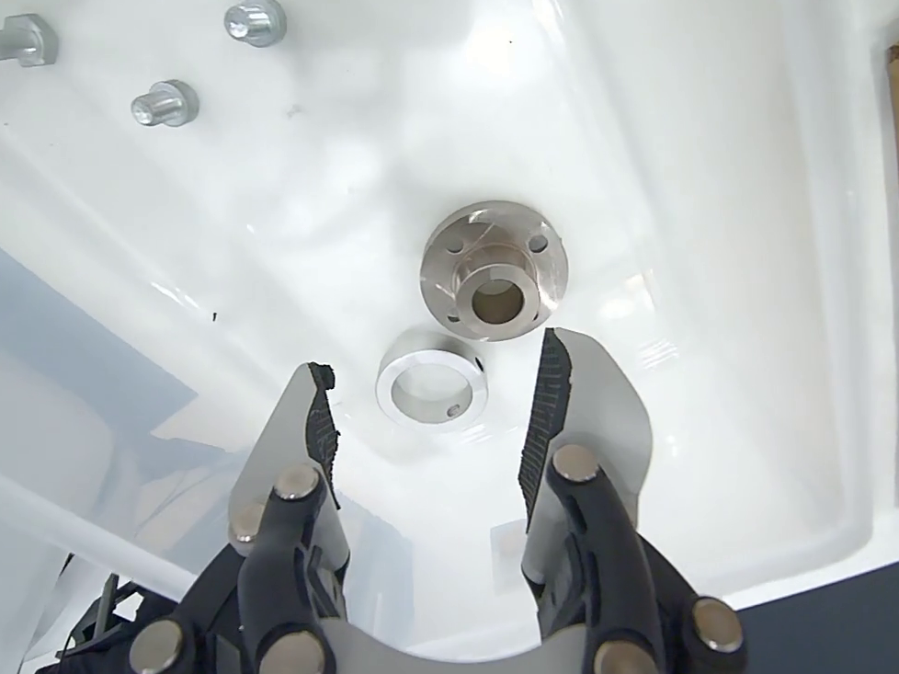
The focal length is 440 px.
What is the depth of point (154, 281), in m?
0.177
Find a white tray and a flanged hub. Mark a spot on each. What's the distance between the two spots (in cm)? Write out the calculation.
White tray: at (727, 175), depth ≈ 14.9 cm
Flanged hub: at (494, 271), depth ≈ 15.0 cm
Difference in the image plane ≈ 9.0 cm
Depth difference = 15.0 − 14.9 = 0.1 cm
Total distance = √(difference in the image plane² + depth difference²) = √(9.0² + 0.1²) = 9.0 cm
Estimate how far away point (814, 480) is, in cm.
26.3
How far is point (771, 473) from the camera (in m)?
0.258
